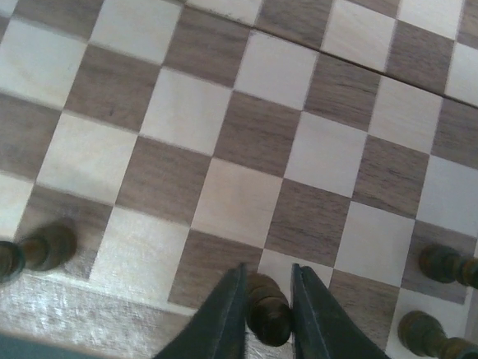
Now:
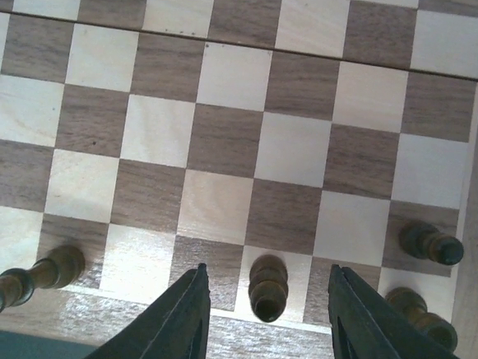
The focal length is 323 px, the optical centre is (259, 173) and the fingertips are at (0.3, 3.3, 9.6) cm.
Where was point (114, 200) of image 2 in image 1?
[124, 180]
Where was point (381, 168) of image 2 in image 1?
[409, 186]
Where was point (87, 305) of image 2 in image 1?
[69, 300]
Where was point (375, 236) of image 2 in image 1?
[397, 255]
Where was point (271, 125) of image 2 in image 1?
[308, 126]
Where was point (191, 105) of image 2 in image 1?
[227, 91]
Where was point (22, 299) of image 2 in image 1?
[8, 276]
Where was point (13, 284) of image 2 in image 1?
[3, 259]
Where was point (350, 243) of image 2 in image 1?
[372, 259]
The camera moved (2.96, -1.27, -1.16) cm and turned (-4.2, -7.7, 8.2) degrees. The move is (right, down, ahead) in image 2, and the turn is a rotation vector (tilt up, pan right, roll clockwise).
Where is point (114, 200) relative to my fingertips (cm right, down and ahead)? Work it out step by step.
In image 1: (124, 180)
Lens distortion: small
With the camera's turn undone = (124, 180) rotated by (4.2, 7.7, -8.2) degrees = (173, 172)
Disparity in x = 173 - 114 = 59 px
Pixels from centre = 173 - 259 = -86 px
Depth = (focal length * move right - pixels from centre * move ahead) / disparity = (323 * 2.96 - (-86) * (-1.16)) / 59 = (956.08 - 99.76) / 59 = 856.32 / 59 = 14.5 cm
Right of the camera = (x - centre x) * depth / focal length = (114 - 259) * 14.5 / 323 = -6.5 cm
Down from the camera = (y - centre y) * depth / focal length = (200 - 173) * 14.5 / 323 = 1.2 cm
From the fingertips = (right, down, depth) - fingertips = (-6.5, 1.2, 14.5) - (0.3, 3.3, 9.6) = (-6.8, -2.1, 4.9) cm
Between the fingers? no
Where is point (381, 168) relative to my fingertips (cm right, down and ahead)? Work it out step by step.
In image 1: (409, 186)
Lens distortion: small
With the camera's turn undone = (409, 186) rotated by (4.2, 7.7, -8.2) degrees = (465, 136)
Disparity in x = 465 - 381 = 84 px
Pixels from centre = 465 - 259 = 206 px
Depth = (focal length * move right - pixels from centre * move ahead) / disparity = (323 * 2.96 - 206 * (-1.16)) / 84 = (956.08 - (-238.96)) / 84 = 1195.04 / 84 = 14.2 cm
Right of the camera = (x - centre x) * depth / focal length = (381 - 259) * 14.2 / 323 = 5.4 cm
Down from the camera = (y - centre y) * depth / focal length = (168 - 173) * 14.2 / 323 = -0.2 cm
From the fingertips = (right, down, depth) - fingertips = (5.4, -0.2, 14.2) - (0.3, 3.3, 9.6) = (5.1, -3.5, 4.6) cm
Between the fingers? no
